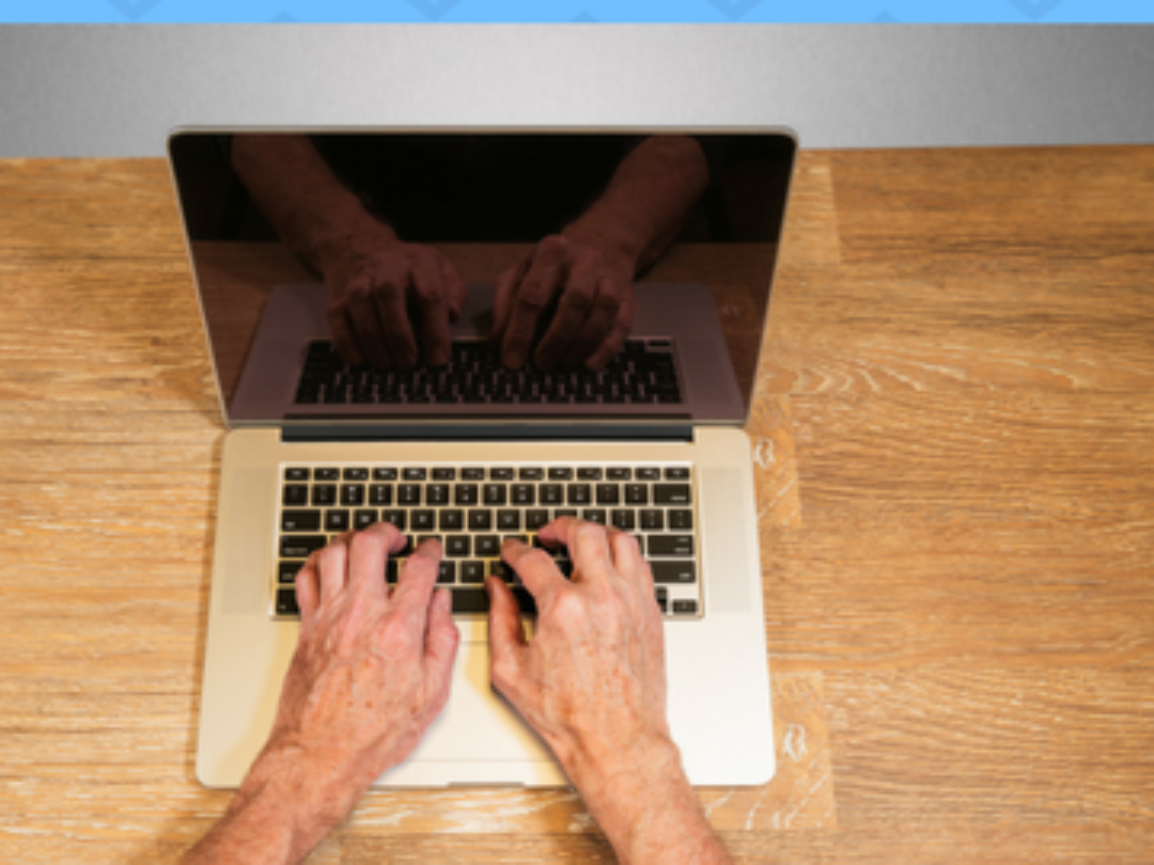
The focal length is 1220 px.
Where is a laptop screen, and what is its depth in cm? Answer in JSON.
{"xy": [485, 267], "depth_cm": 72.4}
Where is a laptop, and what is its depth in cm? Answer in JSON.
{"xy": [488, 411], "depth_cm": 80.3}
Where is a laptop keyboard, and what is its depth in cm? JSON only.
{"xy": [495, 520], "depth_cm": 78.9}
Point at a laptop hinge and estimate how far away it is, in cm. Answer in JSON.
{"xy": [488, 430], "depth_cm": 81.4}
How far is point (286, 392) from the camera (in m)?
0.80
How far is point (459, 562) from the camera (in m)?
0.78
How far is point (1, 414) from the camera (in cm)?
84.5
